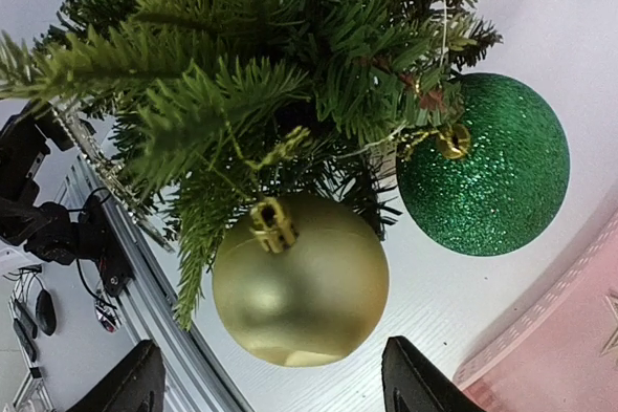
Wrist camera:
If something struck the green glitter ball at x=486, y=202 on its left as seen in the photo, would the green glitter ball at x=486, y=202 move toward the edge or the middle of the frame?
The edge
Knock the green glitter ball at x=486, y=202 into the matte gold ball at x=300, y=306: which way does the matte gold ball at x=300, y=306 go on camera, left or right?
Left
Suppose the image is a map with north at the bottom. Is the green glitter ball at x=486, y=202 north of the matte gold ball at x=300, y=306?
No
